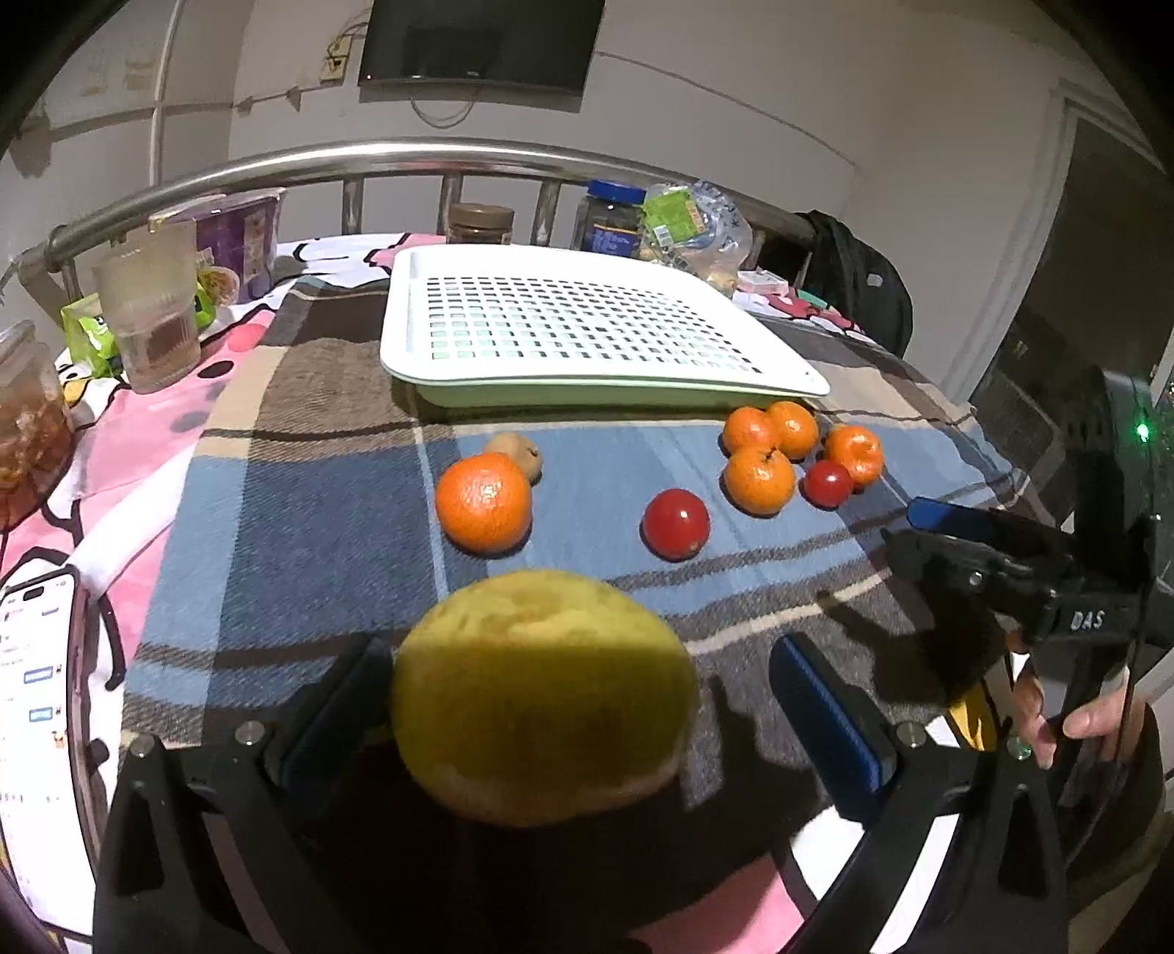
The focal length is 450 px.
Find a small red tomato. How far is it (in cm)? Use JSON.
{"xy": [674, 525], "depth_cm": 18.3}
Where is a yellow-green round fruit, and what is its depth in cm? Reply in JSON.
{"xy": [544, 700], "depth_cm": 8.3}
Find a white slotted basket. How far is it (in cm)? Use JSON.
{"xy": [483, 326], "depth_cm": 29.8}
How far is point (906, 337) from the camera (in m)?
0.81
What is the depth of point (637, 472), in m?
0.23
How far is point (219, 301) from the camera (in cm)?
28.2
